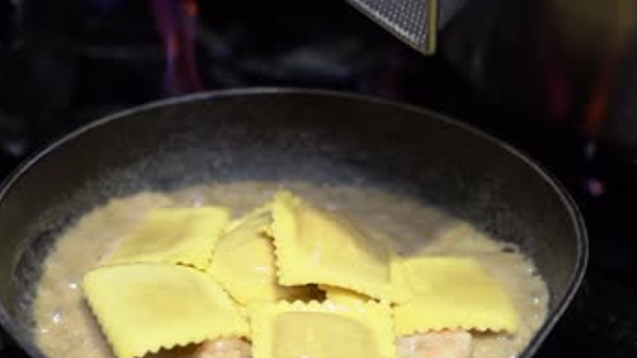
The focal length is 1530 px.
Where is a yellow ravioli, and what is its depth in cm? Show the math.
Position in the image: (158, 308)
Edge pixels: (88, 301), (244, 318)
Apparent span = √((244 - 88)² + (318 - 301)²) = 157 px
Physical span ≈ 7.0 cm
Distance = focal length · physical span / apparent span = 1530 · 7.0 / 157 = 68.2 cm
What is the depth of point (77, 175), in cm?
78.2
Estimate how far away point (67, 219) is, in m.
0.782
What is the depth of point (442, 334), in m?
0.693
